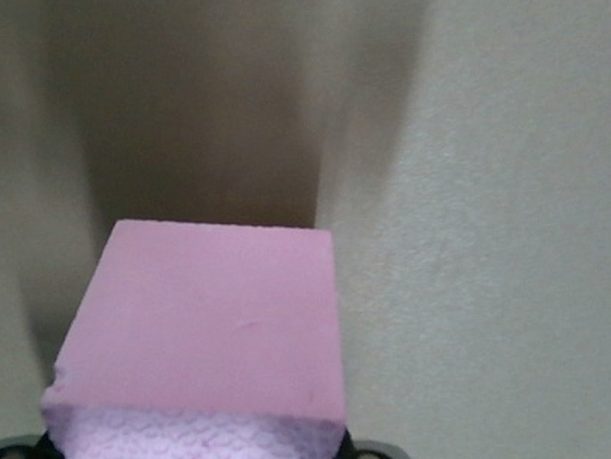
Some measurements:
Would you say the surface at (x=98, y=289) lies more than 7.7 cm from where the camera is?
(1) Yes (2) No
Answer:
(1) Yes
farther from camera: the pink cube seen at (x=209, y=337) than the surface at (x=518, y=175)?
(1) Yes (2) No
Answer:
(2) No
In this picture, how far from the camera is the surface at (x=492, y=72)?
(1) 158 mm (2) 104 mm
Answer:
(1) 158 mm
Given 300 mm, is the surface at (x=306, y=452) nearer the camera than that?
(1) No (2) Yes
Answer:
(2) Yes
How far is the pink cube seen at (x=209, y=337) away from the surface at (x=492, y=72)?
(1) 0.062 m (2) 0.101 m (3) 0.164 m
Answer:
(2) 0.101 m
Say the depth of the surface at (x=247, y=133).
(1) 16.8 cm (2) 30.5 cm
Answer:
(1) 16.8 cm
